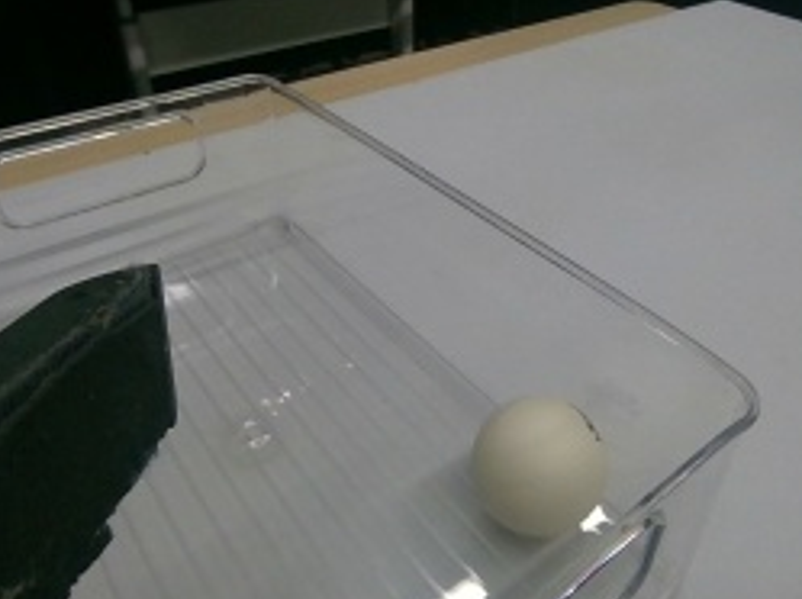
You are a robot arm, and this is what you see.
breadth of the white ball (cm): 4
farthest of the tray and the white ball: tray
